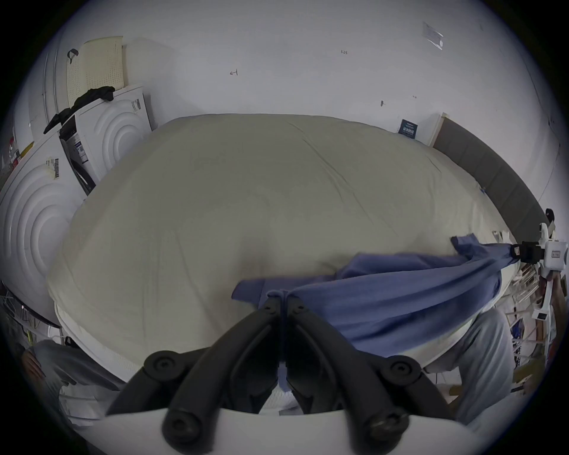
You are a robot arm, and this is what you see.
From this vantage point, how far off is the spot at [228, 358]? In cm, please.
4.9 centimeters.
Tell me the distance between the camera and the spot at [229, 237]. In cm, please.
25.9 centimeters.
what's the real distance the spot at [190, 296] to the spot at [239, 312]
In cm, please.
7.3 centimeters.
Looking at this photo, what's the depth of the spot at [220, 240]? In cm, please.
25.5 centimeters.
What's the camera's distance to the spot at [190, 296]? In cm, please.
19.4 centimeters.
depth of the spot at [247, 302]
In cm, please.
19.5 centimeters.
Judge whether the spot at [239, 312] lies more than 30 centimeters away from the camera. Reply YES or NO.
NO.
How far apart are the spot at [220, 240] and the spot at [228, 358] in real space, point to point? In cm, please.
22.3 centimeters.
